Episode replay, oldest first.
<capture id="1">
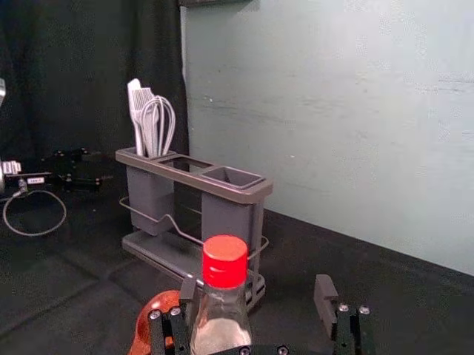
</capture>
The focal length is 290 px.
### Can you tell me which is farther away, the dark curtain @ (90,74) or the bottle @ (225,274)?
dark curtain

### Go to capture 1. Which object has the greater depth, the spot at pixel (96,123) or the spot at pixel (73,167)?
spot at pixel (96,123)

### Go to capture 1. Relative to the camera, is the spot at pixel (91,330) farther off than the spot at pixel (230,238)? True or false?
true

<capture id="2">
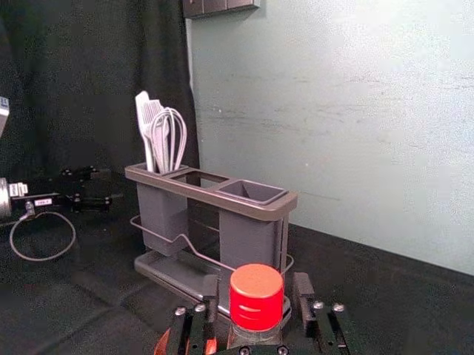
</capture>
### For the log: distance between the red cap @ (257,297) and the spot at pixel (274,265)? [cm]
18.3

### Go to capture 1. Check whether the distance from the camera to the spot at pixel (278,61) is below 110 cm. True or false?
true

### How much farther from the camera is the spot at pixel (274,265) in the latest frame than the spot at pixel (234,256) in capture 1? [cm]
14.3

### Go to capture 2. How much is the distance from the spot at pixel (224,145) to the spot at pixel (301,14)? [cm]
45.5

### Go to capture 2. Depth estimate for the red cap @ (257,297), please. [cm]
14.3

